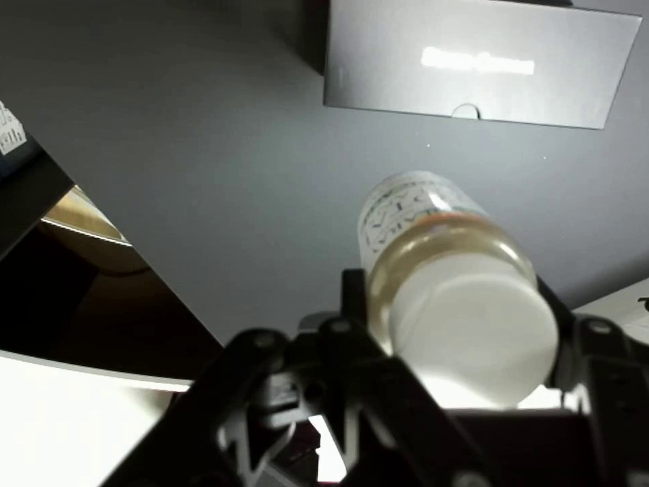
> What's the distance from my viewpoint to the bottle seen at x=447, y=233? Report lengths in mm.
150
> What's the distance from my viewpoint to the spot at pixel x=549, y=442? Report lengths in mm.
86
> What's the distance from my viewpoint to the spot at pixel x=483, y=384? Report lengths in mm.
135
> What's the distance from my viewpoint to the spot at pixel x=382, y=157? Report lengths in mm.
463
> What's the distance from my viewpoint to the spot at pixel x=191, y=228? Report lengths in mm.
501
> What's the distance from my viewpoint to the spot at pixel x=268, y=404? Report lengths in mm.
112
